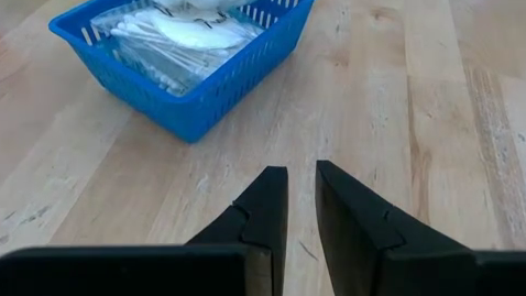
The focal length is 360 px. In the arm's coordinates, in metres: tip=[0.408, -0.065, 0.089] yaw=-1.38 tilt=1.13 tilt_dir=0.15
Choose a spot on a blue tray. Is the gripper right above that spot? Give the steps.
Blue tray: at (190, 40)
Going straight down, the gripper lands at: (271, 280)
Error right in the picture ≈ -0.052 m
Error up in the picture ≈ 0.114 m
Picture right, in the arm's axes = (cos(yaw), sin(yaw)) = (cos(-1.38), sin(-1.38)) = (0.190, -0.982)
Picture up, in the arm's axes = (-sin(yaw), cos(yaw)) = (0.982, 0.190)
Move = error right × picture right + error up × picture up = -0.052 × (0.190, -0.982) + 0.114 × (0.982, 0.190) = (0.102, 0.073) m
New position = tip + move = (0.408, -0.065) + (0.102, 0.073) = (0.510, 0.008) m
Length of the move = √(0.102² + 0.073²) = 0.125 m
Lined up (within 0.02 m)? 0.125 ≥ 0.02, so no
